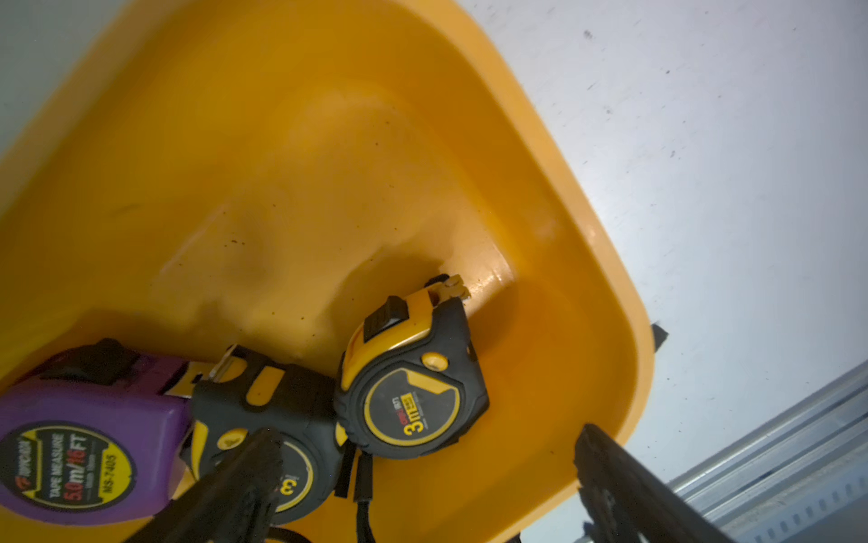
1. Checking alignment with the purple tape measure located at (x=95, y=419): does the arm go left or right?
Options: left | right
left
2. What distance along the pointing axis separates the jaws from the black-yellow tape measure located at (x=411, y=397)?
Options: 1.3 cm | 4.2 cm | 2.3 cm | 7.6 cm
2.3 cm
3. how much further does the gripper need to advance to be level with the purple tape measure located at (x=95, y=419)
1.3 cm
